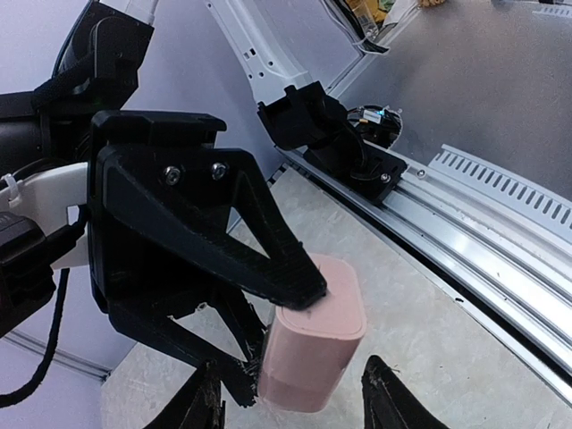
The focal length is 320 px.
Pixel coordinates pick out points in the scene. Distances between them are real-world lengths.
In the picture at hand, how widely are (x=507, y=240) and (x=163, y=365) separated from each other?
555 mm

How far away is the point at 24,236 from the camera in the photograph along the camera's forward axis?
0.259 feet

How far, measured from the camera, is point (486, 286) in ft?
0.804

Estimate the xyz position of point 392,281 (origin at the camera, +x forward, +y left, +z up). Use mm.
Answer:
(316, -111, -71)

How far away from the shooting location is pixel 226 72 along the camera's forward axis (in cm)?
53.9

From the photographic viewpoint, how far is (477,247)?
26.8 cm

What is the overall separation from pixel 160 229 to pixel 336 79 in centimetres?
61.6

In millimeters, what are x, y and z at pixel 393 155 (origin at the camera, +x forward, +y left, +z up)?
(405, -144, 81)

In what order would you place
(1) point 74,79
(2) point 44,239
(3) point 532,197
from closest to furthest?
1. (2) point 44,239
2. (1) point 74,79
3. (3) point 532,197

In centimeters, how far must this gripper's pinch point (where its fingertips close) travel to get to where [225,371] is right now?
2.7

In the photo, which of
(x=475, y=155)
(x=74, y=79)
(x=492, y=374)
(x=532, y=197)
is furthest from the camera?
(x=475, y=155)

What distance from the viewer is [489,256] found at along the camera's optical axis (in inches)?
10.06

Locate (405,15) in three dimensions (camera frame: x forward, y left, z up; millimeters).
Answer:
(589, -271, 456)

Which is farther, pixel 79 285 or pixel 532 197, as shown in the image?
pixel 79 285

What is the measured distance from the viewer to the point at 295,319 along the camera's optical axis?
82mm

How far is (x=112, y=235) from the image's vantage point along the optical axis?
0.358ft

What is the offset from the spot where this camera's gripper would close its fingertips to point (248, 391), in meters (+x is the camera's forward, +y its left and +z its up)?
(0.008, 0.015, -0.014)

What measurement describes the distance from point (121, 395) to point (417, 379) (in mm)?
606

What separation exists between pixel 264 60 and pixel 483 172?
277 mm

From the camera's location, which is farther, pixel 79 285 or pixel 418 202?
pixel 79 285

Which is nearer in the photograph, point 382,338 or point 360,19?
point 382,338

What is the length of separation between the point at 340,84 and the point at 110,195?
0.592 m

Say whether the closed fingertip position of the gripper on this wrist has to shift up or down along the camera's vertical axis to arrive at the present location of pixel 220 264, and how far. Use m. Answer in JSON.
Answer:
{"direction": "up", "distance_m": 0.037}

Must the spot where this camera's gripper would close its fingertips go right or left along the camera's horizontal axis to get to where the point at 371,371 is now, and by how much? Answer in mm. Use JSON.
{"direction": "right", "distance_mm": 24}

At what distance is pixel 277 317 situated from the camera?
0.084m

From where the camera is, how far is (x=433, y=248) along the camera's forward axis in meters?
0.304

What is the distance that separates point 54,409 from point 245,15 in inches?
32.64
